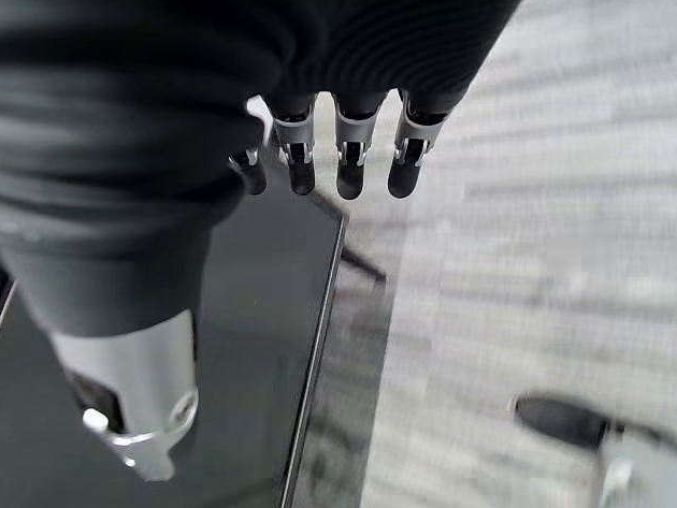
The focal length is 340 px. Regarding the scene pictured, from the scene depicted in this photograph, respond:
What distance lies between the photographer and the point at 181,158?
2.35 inches

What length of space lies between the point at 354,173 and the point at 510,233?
1.768 ft

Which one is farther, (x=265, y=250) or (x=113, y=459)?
(x=265, y=250)

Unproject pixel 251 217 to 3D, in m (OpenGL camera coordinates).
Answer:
(-0.093, 0.039, -0.359)

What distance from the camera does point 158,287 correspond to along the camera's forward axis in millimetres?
62

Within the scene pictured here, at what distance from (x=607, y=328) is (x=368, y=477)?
477mm

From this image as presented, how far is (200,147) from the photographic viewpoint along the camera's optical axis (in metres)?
0.062

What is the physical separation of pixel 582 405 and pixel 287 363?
1.445 feet

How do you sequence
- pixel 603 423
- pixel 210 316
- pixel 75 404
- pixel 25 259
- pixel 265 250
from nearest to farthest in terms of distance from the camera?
pixel 25 259 → pixel 75 404 → pixel 210 316 → pixel 265 250 → pixel 603 423

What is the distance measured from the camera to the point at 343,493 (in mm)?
640

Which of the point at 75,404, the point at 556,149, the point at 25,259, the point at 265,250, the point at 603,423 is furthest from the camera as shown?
the point at 556,149

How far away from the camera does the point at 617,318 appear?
20.52 inches

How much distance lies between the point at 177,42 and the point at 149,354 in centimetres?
5.5

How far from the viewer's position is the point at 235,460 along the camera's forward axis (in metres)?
0.349

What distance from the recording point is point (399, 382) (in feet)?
2.138

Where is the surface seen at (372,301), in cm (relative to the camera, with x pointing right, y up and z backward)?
(7.1, -10.3, -73.7)

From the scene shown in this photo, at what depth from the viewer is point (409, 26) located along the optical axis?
72 millimetres

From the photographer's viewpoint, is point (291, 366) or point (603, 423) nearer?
point (291, 366)

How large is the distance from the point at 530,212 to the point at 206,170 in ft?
2.215

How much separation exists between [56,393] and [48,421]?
0.061 ft

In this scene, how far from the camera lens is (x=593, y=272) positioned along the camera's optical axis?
0.555 meters

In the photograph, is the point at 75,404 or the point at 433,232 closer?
the point at 75,404

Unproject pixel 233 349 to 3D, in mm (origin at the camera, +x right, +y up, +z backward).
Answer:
(-110, -99, -343)
